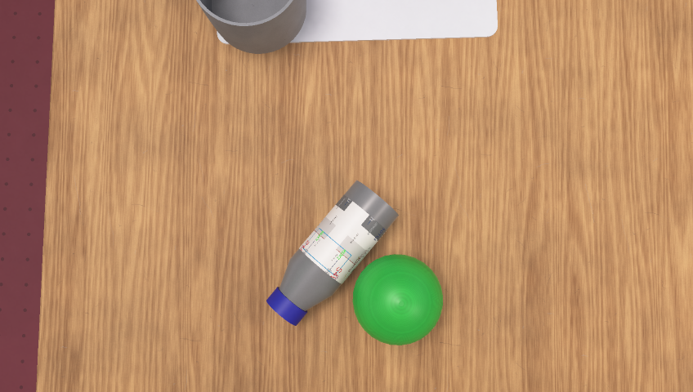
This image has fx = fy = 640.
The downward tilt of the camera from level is 86°.
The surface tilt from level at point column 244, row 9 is 0°.
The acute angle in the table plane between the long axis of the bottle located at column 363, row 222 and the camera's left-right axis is 50°.
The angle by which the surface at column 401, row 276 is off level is 35°.
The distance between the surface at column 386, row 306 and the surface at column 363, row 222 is 6.5 centimetres.
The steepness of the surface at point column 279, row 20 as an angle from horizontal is 90°.
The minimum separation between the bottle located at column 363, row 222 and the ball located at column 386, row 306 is 0.6 centimetres.
